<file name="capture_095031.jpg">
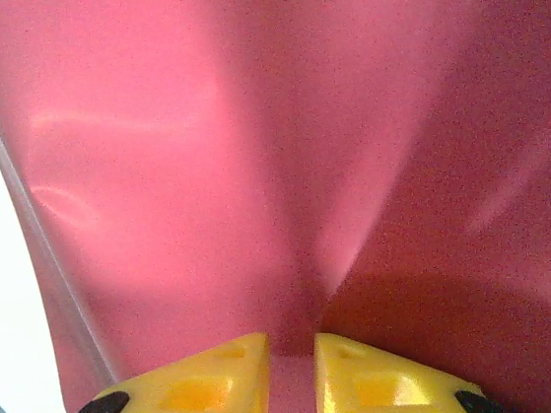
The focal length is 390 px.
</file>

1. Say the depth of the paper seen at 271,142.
It's roughly 3.3 inches from the lens.
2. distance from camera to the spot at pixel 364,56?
Approximately 2.6 inches.
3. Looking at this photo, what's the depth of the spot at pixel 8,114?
Approximately 6.1 inches.
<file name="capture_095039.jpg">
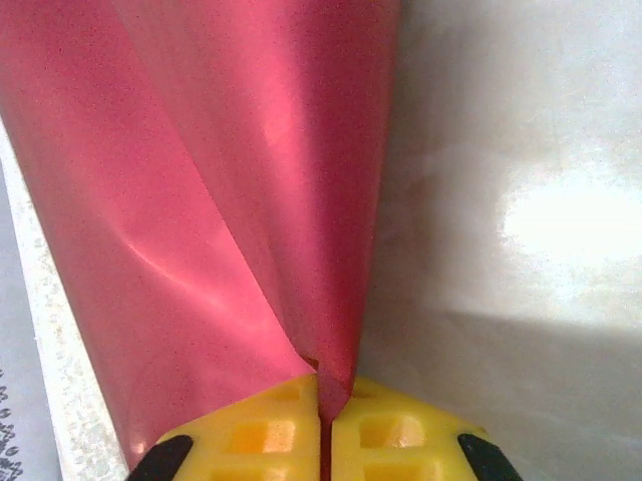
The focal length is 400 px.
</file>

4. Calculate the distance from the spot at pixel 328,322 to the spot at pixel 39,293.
Around 19.5 inches.
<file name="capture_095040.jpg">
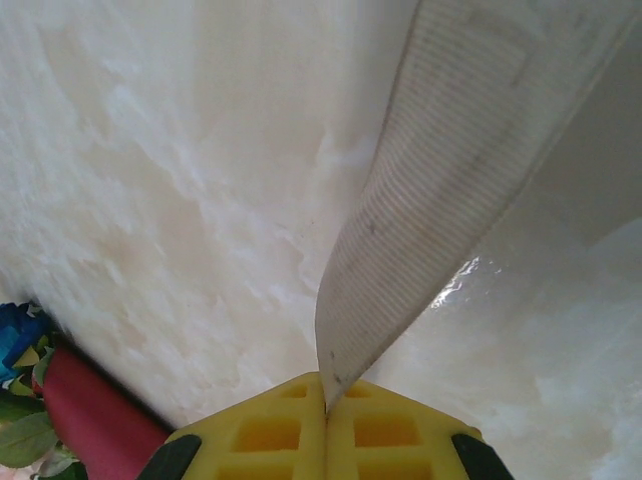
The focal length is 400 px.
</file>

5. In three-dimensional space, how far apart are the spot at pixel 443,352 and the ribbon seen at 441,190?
My estimate is 2.5 inches.
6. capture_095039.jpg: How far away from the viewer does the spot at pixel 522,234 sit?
Its depth is about 2.8 inches.
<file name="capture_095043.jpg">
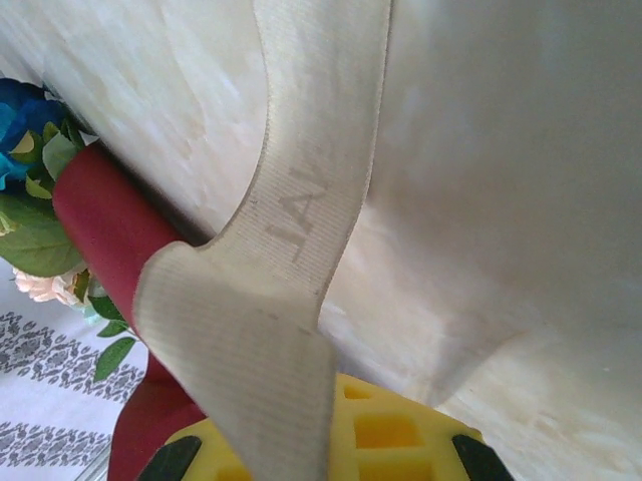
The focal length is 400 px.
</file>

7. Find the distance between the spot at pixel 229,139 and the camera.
Somewhere near 4.4 inches.
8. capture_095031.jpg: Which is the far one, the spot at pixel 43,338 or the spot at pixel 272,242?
The spot at pixel 43,338 is the more distant one.
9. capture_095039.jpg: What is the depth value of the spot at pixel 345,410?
The camera is 2.8 inches from the spot at pixel 345,410.
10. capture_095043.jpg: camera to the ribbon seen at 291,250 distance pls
The camera is 2.6 inches from the ribbon seen at 291,250.
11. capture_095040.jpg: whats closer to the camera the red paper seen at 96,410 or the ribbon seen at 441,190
The ribbon is the nearer one.
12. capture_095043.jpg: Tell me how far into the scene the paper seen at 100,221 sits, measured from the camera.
That's 8.3 inches.
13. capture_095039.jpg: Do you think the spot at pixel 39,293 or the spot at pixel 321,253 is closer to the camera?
The spot at pixel 321,253, by the look of it.
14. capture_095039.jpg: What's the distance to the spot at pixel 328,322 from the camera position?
Roughly 3.0 inches from the viewpoint.
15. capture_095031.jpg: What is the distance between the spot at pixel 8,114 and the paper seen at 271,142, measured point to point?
Estimated: 5.0 inches.
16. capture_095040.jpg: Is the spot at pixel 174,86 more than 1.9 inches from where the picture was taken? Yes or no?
yes
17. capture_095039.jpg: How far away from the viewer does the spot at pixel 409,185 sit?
That's 3.4 inches.
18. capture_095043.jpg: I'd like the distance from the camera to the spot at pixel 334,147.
2.6 inches, roughly.
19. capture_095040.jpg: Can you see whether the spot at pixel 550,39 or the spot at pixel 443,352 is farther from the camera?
The spot at pixel 443,352 lies farther out.
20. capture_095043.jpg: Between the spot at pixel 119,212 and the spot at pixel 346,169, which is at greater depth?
The spot at pixel 119,212 is farther.
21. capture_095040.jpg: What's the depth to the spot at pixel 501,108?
Its depth is about 2.8 inches.
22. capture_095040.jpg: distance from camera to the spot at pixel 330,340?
3.5 inches from the camera.
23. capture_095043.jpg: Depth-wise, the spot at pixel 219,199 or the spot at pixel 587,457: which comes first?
The spot at pixel 587,457 is closest.
